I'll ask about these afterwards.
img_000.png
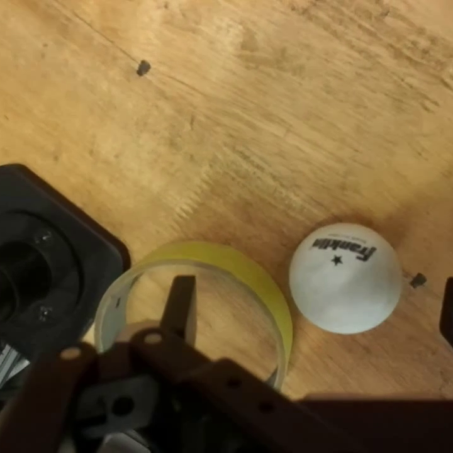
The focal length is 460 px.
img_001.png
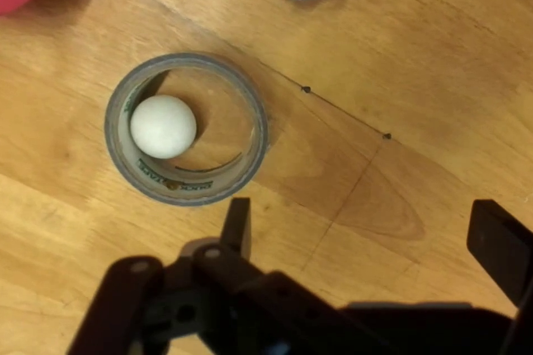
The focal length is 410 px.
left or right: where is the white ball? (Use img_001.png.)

left

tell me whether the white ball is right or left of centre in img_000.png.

right

